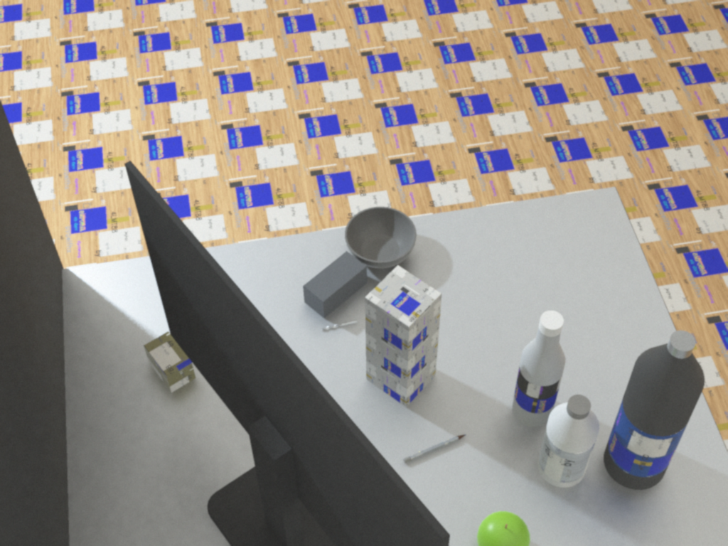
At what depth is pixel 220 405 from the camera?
5.381ft

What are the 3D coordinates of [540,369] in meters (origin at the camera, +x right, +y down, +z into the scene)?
(0.237, 0.129, 1.497)

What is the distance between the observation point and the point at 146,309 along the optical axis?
1745mm

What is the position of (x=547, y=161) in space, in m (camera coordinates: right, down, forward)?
(0.484, -0.295, 2.933)

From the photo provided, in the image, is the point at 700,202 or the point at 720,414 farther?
the point at 700,202

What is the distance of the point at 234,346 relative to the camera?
1.270 metres

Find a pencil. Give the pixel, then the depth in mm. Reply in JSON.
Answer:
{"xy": [432, 448], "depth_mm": 1586}

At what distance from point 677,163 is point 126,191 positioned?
4.724ft

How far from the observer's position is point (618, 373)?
5.466ft

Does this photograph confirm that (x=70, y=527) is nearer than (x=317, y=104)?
Yes

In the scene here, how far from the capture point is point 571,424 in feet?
4.756

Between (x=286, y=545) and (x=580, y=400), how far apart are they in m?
0.432

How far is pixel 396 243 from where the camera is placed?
5.948 ft

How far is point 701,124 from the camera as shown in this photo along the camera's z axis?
9.867 ft

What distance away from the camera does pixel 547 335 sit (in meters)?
1.451

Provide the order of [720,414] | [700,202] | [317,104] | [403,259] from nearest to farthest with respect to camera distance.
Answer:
[403,259], [720,414], [700,202], [317,104]

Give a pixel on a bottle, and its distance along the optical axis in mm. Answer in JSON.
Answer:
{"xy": [539, 373], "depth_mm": 1501}

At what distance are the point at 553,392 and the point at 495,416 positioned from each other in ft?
0.374

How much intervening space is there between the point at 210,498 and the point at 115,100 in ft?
5.899
